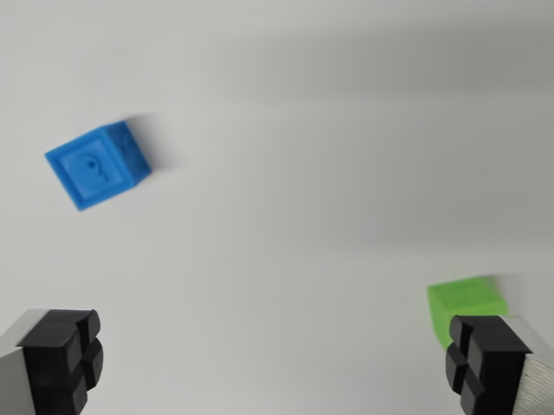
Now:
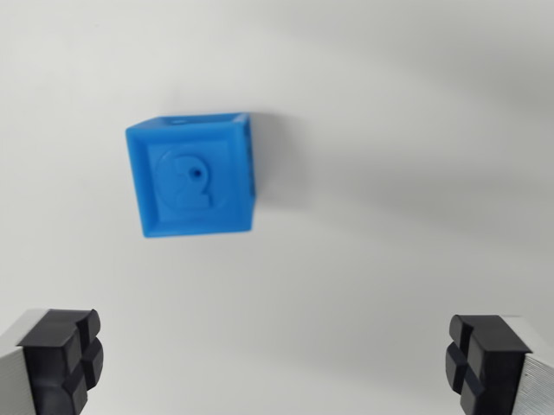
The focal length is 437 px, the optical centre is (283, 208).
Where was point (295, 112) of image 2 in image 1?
[151, 110]
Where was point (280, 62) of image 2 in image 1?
[129, 83]
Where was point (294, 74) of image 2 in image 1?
[140, 87]
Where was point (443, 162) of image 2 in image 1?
[252, 107]
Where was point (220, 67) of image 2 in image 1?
[96, 100]
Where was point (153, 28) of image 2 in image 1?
[50, 91]
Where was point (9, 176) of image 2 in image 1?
[4, 210]
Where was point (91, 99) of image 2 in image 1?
[32, 146]
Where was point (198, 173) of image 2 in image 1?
[92, 163]
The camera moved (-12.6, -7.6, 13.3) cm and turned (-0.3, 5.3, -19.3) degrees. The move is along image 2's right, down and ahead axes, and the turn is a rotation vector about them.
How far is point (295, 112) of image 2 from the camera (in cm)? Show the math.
In image 1: (151, 110)
Lens distortion: small
Without the rotation = (151, 110) rotated by (0.3, -5.3, 19.3) degrees = (148, 59)
Parallax in x = 148 - 295 = -147 px
Pixels from centre = 148 - 283 = -135 px
Depth = (focal length * move right - pixels from centre * move ahead) / parallax = (437 * (-12.6) - (-135) * 13.3) / (-147) = (-5506.2 - (-1795.5)) / (-147) = -3710.7 / (-147) = 25.2 cm
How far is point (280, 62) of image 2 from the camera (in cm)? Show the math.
In image 1: (129, 83)
Lens distortion: small
Without the rotation = (129, 83) rotated by (0.3, -5.3, 19.3) degrees = (135, 24)
Parallax in x = 135 - 280 = -145 px
Pixels from centre = 135 - 283 = -148 px
Depth = (focal length * move right - pixels from centre * move ahead) / parallax = (437 * (-12.6) - (-148) * 13.3) / (-145) = (-5506.2 - (-1968.4)) / (-145) = -3537.8 / (-145) = 24.4 cm
